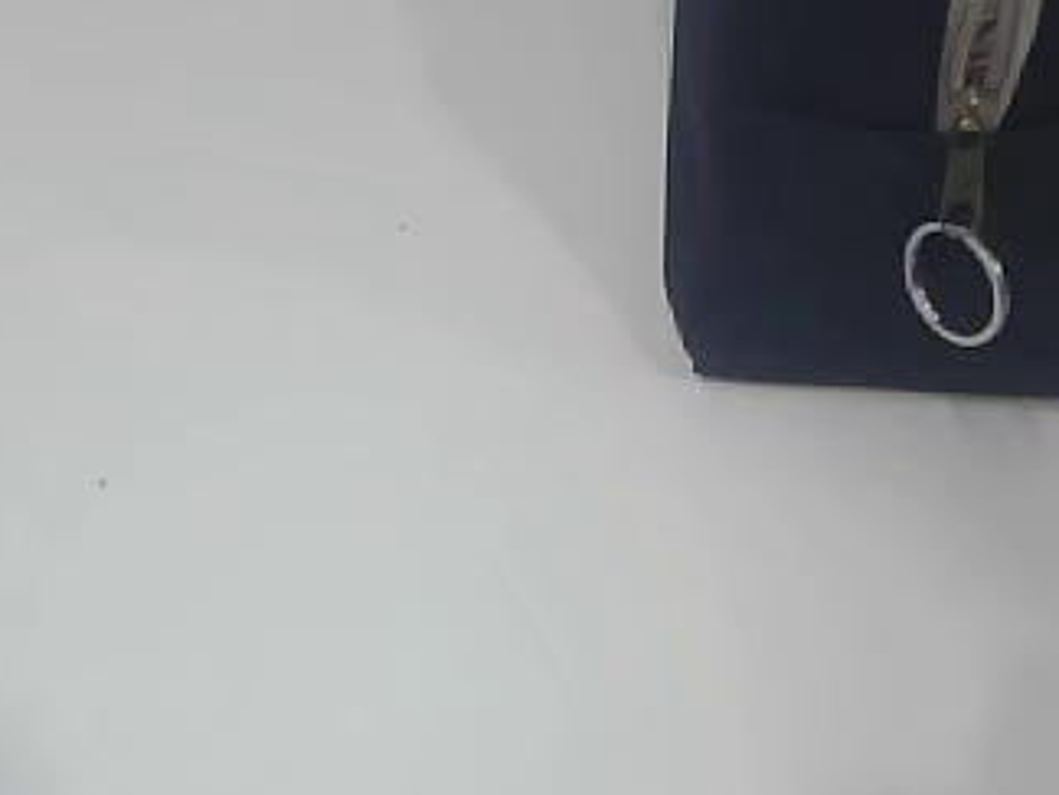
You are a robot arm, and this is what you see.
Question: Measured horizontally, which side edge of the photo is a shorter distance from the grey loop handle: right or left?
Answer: right

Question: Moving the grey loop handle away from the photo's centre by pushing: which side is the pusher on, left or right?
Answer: left

